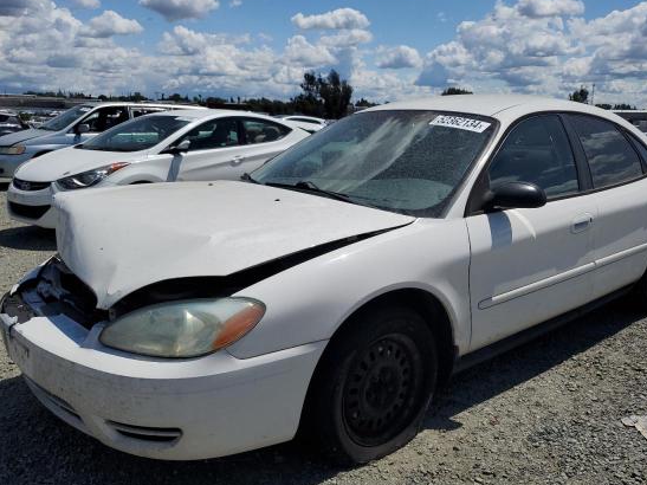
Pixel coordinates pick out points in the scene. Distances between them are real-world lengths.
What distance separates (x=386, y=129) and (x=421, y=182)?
620mm

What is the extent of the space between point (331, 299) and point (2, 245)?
234 inches

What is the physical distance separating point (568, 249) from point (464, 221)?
0.88m

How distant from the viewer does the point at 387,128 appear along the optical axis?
368 cm

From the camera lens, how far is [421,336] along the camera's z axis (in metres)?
2.84

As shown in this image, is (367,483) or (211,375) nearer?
(211,375)

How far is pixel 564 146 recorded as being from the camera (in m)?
3.81

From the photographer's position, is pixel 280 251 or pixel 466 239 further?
pixel 466 239

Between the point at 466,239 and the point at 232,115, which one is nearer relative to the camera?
the point at 466,239

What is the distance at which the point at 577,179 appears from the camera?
377 centimetres

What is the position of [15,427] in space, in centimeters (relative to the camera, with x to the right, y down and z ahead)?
(-147, 89, 308)

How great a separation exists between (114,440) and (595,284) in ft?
9.48

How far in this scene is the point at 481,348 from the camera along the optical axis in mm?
3239

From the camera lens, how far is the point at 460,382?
144 inches

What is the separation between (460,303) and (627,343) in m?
1.98

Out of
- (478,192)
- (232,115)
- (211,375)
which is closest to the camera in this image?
(211,375)

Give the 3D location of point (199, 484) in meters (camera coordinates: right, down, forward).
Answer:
(-0.51, 1.00, 2.64)

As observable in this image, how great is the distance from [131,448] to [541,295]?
222cm

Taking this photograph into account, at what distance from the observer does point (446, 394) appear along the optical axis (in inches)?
138

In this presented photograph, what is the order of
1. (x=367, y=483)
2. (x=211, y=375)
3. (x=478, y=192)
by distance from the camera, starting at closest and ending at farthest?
(x=211, y=375) → (x=367, y=483) → (x=478, y=192)

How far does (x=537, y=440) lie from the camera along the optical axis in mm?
3015

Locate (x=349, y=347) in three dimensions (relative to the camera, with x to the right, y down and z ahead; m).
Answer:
(0.10, 0.42, 2.53)

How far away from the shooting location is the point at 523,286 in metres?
3.28
